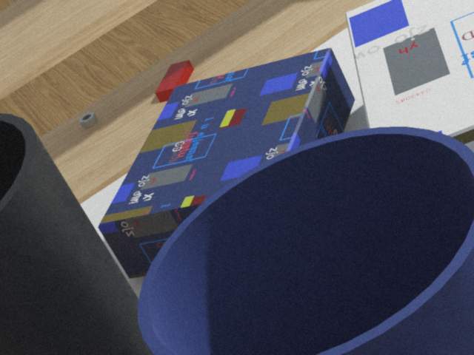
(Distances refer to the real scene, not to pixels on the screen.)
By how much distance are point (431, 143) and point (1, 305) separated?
0.361 ft

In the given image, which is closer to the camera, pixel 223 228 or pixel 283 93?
pixel 223 228

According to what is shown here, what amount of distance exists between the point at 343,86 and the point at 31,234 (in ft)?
0.71

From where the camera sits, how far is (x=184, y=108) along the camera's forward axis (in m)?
0.50

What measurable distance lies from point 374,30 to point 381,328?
21.7 cm

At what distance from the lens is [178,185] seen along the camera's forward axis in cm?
45.3

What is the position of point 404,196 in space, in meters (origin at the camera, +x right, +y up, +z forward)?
(0.044, -0.005, 0.333)

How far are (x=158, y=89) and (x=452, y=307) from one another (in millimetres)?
1301

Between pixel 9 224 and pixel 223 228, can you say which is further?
pixel 223 228

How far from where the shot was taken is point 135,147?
1.48 meters

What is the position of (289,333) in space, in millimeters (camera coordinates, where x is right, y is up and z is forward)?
(15, -43, 354)

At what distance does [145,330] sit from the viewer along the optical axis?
29.6 centimetres

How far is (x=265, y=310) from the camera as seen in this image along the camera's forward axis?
13.69 inches

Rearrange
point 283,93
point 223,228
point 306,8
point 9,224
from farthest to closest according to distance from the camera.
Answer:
point 306,8, point 283,93, point 223,228, point 9,224

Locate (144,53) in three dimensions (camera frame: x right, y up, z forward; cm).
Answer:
(-19.4, 25.9, 265.4)

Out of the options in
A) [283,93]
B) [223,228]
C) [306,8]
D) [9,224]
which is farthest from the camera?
[306,8]

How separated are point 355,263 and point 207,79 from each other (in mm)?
180

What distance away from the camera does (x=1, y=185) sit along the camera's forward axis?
0.36 metres

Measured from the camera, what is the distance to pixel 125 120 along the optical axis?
155.5cm

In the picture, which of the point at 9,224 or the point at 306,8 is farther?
the point at 306,8

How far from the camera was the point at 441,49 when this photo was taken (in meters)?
0.43

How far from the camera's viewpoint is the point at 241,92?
49.1 centimetres
